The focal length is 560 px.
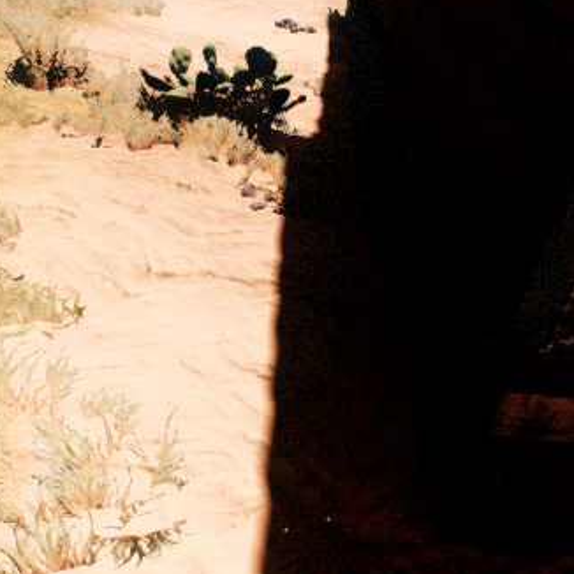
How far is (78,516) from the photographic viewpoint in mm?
1858

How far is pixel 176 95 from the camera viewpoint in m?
4.65

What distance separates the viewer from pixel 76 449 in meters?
2.06

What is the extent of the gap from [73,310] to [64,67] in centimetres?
320

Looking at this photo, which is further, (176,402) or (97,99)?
(97,99)

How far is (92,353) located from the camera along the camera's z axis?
8.36 feet

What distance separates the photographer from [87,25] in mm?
6882

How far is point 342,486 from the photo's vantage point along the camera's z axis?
207 centimetres

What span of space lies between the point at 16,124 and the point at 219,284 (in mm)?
2320

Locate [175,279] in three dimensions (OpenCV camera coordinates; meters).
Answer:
(-0.58, -0.01, 3.09)

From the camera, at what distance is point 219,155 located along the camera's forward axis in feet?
14.8

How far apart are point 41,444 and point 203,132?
3.15 m

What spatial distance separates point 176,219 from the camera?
3.60 m

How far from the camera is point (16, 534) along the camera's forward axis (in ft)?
5.51

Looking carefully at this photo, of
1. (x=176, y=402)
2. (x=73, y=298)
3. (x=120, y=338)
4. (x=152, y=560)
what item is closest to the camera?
(x=152, y=560)

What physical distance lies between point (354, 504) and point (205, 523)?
21.7 inches

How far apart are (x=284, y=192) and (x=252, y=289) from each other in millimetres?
1187

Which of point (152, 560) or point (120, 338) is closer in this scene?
point (152, 560)

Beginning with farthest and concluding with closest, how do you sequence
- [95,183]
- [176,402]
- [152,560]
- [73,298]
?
[95,183], [73,298], [176,402], [152,560]

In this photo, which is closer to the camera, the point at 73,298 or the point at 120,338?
the point at 120,338

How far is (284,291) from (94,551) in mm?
1725

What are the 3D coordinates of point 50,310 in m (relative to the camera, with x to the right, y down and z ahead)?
(-1.05, 0.13, 2.61)

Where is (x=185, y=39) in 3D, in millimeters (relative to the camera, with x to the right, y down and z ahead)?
(-1110, -2714, 7026)
